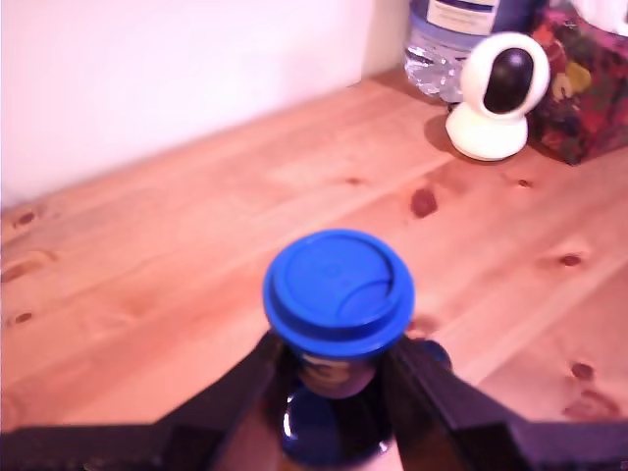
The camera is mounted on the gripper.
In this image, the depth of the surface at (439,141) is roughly 49.9cm.
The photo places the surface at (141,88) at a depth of 42.6cm.
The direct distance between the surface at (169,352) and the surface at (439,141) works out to 35.6cm.
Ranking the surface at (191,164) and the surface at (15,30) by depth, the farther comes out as the surface at (191,164).
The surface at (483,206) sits 43.0cm from the camera.
